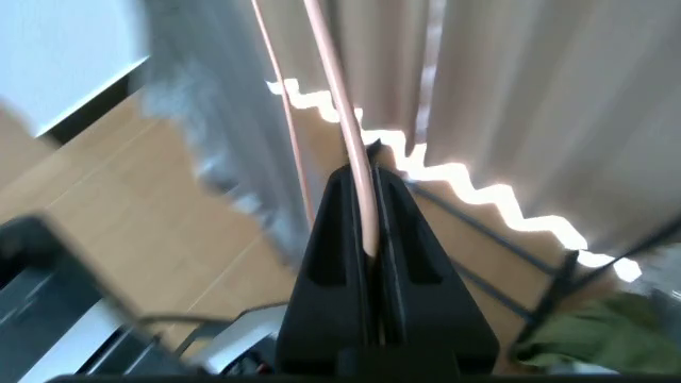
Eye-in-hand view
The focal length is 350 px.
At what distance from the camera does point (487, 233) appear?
Roughly 1.139 m.
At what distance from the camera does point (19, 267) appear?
Roughly 0.454 m.
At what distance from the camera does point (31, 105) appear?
Roughly 1.452 m.
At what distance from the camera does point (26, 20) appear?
Roughly 1.303 m.
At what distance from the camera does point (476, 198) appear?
Roughly 1.183 m.
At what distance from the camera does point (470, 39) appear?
Roughly 0.769 m.
